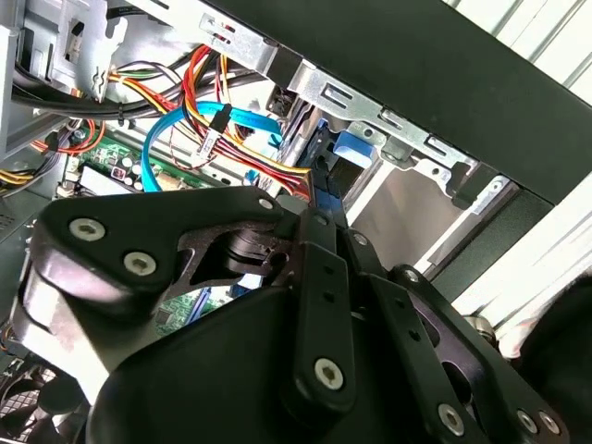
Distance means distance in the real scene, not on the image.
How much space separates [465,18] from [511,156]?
5.6cm

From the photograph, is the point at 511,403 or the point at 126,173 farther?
the point at 126,173

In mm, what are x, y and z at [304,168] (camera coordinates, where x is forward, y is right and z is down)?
(163, 4, -23)

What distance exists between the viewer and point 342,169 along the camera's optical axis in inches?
6.63

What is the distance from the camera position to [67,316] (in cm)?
6.7

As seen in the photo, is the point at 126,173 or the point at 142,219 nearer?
the point at 142,219

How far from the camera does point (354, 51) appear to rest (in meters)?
0.124

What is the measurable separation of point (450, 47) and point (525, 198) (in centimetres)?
7.3

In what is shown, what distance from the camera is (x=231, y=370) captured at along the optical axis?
6.5 centimetres

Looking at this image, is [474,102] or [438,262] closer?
[474,102]

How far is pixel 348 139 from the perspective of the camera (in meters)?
0.156

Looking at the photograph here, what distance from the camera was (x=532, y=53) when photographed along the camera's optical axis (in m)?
0.286

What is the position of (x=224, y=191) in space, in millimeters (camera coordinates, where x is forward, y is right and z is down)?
(108, -21, -9)

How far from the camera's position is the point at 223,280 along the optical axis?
10.8 cm

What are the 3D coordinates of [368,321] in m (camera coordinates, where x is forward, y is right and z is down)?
(0.095, 0.019, 0.026)

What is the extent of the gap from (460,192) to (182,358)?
13.6 cm

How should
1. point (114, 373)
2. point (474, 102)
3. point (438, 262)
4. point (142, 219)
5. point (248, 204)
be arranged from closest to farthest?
point (114, 373), point (142, 219), point (248, 204), point (474, 102), point (438, 262)

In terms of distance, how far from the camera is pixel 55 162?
31.1cm

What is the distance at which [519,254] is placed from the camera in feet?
1.275

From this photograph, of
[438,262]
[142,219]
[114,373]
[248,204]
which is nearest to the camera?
[114,373]

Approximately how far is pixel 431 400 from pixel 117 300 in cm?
6.1

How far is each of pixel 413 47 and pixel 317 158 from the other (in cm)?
6.1

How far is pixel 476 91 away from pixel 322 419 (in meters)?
0.122
